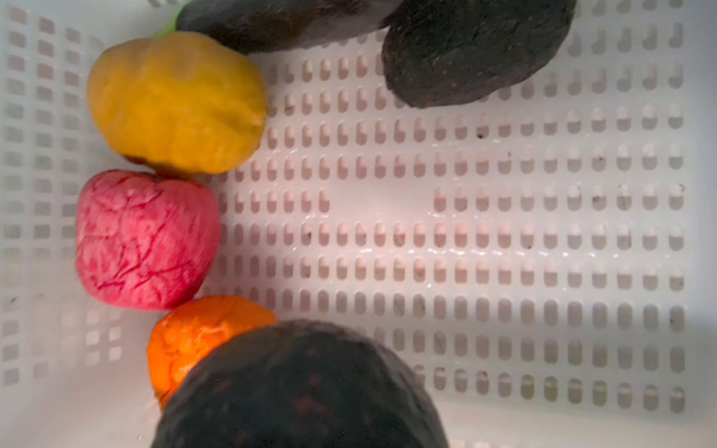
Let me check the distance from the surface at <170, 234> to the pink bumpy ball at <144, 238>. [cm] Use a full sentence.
The straight-line distance between the surface at <170, 234> and the pink bumpy ball at <144, 238> is 1.2 cm.
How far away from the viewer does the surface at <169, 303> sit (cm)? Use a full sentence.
In this image, the depth of the surface at <169, 303> is roughly 23.4 cm.
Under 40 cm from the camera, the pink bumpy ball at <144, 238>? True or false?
True.
